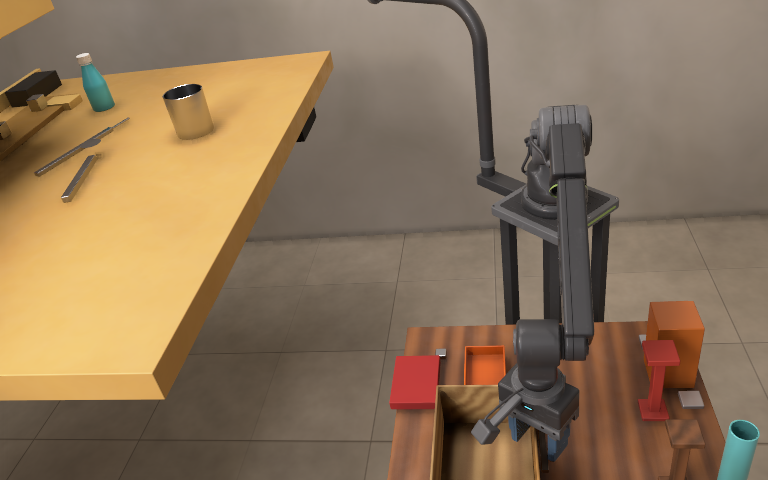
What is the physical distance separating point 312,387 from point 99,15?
1.667 metres

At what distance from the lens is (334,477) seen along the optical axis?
1.948m

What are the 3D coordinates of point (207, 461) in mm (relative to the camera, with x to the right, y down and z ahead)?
(-563, 707, 2068)

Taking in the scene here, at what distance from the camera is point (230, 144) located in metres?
1.363

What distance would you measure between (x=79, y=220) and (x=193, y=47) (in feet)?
5.188

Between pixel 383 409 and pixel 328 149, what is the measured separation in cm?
115.9

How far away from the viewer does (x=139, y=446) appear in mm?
2160

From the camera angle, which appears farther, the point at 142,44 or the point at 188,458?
the point at 142,44

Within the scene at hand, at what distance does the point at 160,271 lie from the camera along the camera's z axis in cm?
100.5

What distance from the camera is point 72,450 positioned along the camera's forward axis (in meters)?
2.189

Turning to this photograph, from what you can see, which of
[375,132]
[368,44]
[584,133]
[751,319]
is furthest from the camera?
[375,132]

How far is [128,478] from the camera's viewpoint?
205.8 cm

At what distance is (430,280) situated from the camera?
8.723ft

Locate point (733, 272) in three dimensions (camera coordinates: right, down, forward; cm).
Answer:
(131.1, 12.2, 243.0)

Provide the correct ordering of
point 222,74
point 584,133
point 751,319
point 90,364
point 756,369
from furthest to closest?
point 751,319 → point 756,369 → point 222,74 → point 584,133 → point 90,364

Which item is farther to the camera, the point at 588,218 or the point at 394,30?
the point at 394,30

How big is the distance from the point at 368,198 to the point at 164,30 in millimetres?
1073

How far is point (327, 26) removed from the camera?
245.8 cm

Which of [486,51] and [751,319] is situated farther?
[751,319]

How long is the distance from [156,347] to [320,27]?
73.54 inches

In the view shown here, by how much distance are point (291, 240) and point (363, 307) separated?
0.655 metres

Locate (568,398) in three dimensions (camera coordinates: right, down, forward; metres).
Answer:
(0.241, 0.207, 0.845)

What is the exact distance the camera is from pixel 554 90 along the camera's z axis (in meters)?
2.495
